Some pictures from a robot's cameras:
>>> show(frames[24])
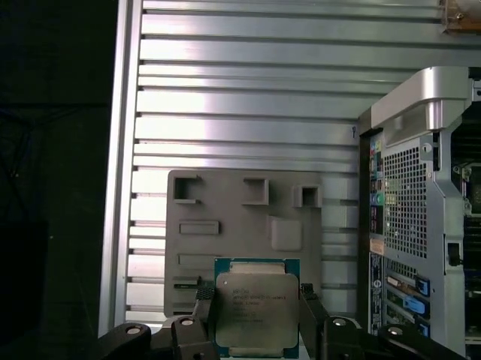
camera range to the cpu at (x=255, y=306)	15.1 centimetres
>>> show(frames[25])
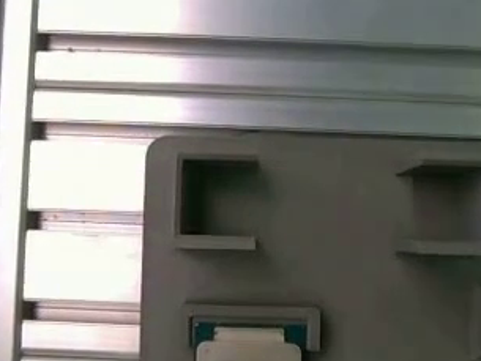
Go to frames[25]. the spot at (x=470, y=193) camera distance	25.3 centimetres
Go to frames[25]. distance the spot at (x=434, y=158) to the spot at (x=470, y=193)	3.0 centimetres
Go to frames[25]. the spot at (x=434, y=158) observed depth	23.6 centimetres
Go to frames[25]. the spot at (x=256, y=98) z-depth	28.2 centimetres
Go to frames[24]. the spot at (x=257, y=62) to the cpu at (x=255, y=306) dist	38.1 centimetres
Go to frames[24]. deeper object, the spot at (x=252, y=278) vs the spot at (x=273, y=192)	the spot at (x=273, y=192)
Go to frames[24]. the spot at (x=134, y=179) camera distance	43.3 centimetres
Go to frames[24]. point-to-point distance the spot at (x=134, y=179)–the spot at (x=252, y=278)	32.7 centimetres
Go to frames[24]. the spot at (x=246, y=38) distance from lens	44.7 centimetres
